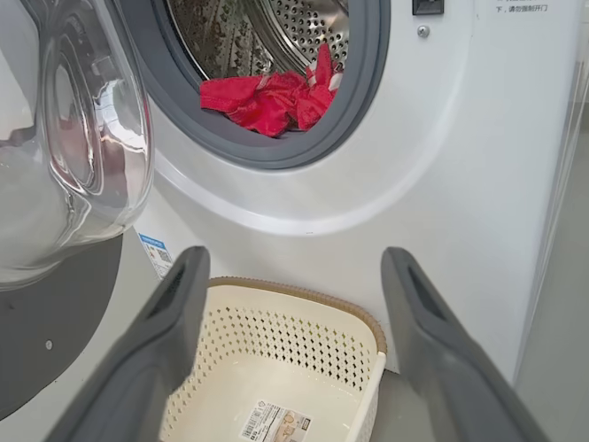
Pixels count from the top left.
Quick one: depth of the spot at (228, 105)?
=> 51.7 cm, roughly.
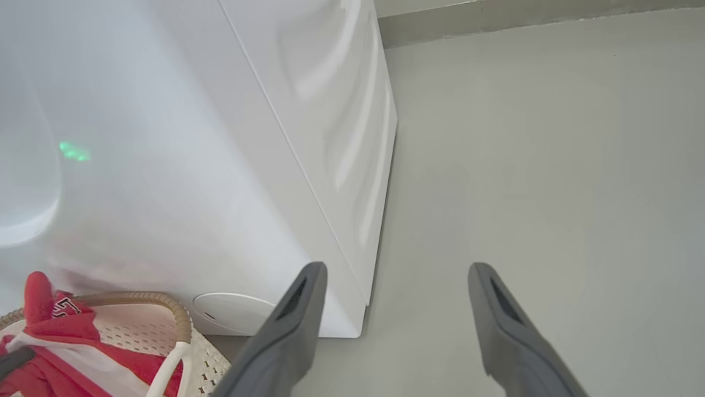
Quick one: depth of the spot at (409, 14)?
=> 80.2 cm, roughly.
